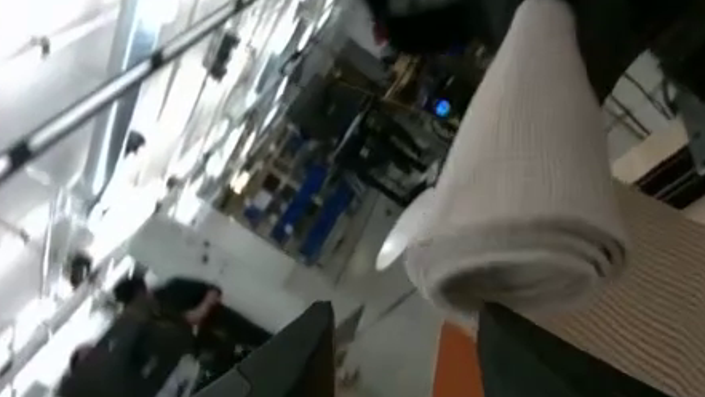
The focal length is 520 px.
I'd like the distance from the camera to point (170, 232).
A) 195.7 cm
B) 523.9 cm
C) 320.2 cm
B) 523.9 cm
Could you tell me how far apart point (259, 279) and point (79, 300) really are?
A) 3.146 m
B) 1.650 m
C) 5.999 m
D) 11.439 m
B) 1.650 m
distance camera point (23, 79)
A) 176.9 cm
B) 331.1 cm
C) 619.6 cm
B) 331.1 cm
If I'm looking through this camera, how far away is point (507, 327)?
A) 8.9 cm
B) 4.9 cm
A) 8.9 cm
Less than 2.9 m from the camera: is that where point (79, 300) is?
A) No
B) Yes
A) No
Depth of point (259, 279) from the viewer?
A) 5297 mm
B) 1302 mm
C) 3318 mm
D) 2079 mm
A) 5297 mm
